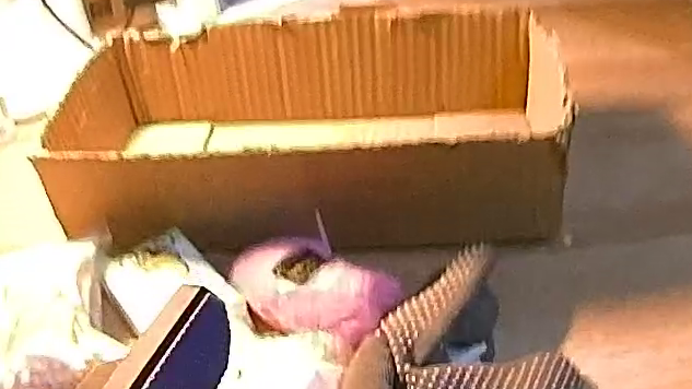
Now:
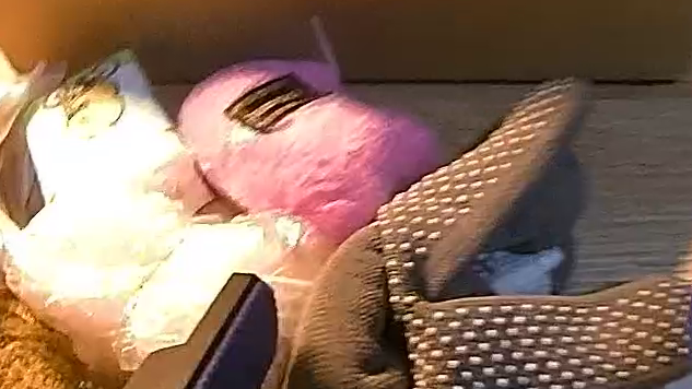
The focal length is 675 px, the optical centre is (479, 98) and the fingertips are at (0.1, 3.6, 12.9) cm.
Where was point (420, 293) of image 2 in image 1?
[412, 363]
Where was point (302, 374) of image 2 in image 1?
out of view
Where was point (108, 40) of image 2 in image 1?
[156, 219]
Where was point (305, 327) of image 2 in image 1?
[348, 386]
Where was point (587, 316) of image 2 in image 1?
[506, 372]
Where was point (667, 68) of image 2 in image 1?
[543, 234]
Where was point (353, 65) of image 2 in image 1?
[337, 239]
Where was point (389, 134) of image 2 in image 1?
[375, 282]
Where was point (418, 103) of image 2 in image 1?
[385, 261]
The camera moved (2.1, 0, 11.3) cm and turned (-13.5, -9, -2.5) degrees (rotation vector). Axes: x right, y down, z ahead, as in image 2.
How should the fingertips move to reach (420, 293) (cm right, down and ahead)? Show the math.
Match in image 1: (412, 363)
Lens distortion: too large to triangulate
Estimated depth ≈ 12.7 cm
Right of the camera ≈ -1.2 cm
Down from the camera ≈ 3.8 cm
Offset = (right, down, depth) - fingertips = (-1.2, 3.8, 12.7) - (0.1, 3.6, 12.9) = (-1.3, 0.2, -0.2) cm
Would closing now pinch that exact spot? yes
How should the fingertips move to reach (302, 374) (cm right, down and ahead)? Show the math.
Match in image 1: out of view, so can't triangulate
Estimated depth ≈ 11.6 cm
Right of the camera ≈ -3.3 cm
Down from the camera ≈ 5.2 cm
Offset = (right, down, depth) - fingertips = (-3.3, 5.2, 11.6) - (0.1, 3.6, 12.9) = (-3.4, 1.6, -1.3) cm
Would closing now pinch that exact spot? maybe
